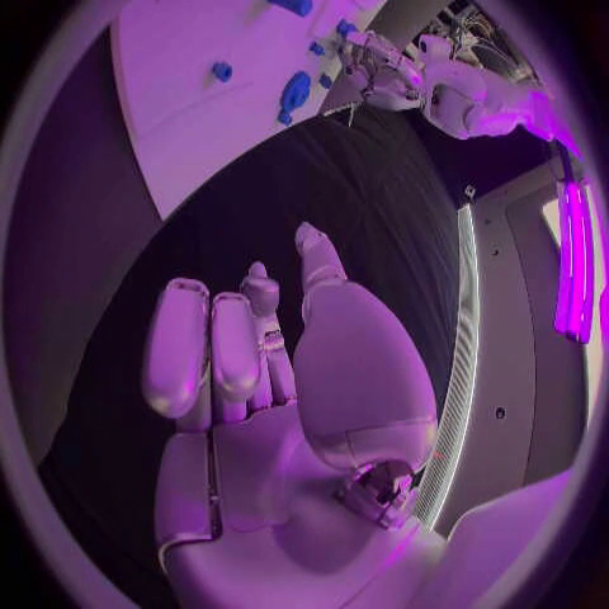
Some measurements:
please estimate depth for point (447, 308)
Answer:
Point (447, 308) lies at roughly 118.5 cm from the camera.
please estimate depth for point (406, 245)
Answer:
Point (406, 245) lies at roughly 102.0 cm from the camera.
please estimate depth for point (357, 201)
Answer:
Point (357, 201) lies at roughly 84.3 cm from the camera.
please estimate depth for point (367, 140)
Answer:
Point (367, 140) lies at roughly 106.6 cm from the camera.
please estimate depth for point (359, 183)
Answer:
Point (359, 183) lies at roughly 88.6 cm from the camera.
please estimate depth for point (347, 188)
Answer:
Point (347, 188) lies at roughly 82.3 cm from the camera.
